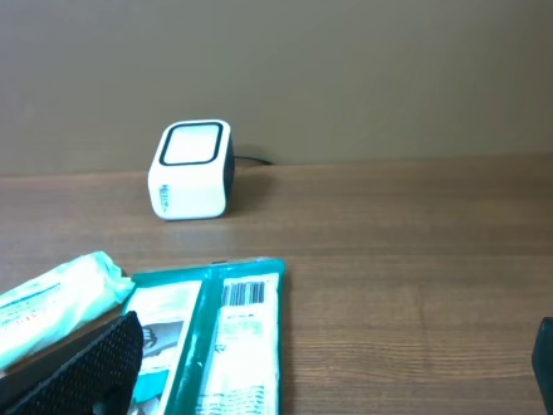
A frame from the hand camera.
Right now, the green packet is twenty-seven centimetres from the gripper tips.
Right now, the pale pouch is thirty-four centimetres from the gripper tips.
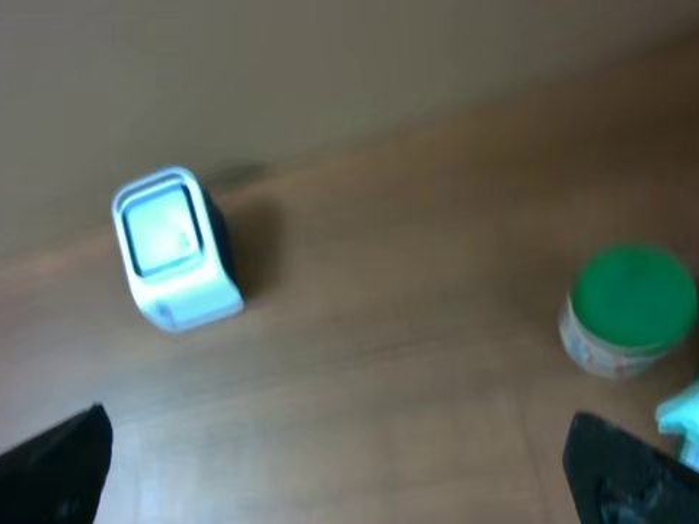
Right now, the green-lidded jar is twenty-six centimetres from the gripper tips.
